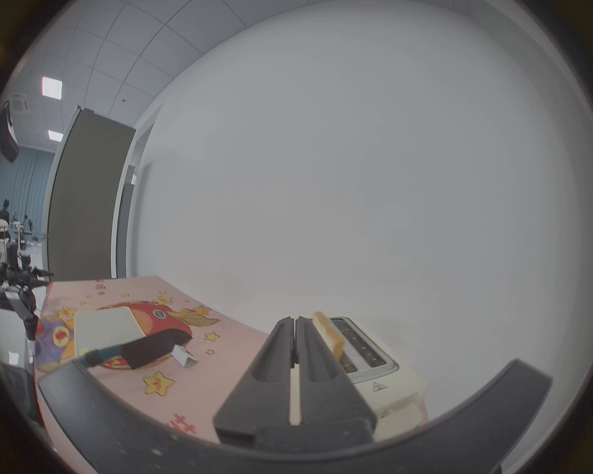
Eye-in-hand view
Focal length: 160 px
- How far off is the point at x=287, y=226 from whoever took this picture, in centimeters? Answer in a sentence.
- Measured from the camera, the point at x=287, y=226 is 42.7 centimeters away.
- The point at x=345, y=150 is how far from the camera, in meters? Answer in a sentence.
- The range from the camera to the point at x=345, y=150 is 0.380 meters.
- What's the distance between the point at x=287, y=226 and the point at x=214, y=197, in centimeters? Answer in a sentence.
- Taking depth into account, the point at x=287, y=226 and the point at x=214, y=197 are 33.0 centimeters apart.
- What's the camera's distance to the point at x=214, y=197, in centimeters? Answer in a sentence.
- Looking through the camera, the point at x=214, y=197 is about 55.2 centimeters away.
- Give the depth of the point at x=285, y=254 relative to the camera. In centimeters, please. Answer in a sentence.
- The point at x=285, y=254 is at a depth of 42.2 centimeters.
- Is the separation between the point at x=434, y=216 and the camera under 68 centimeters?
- yes
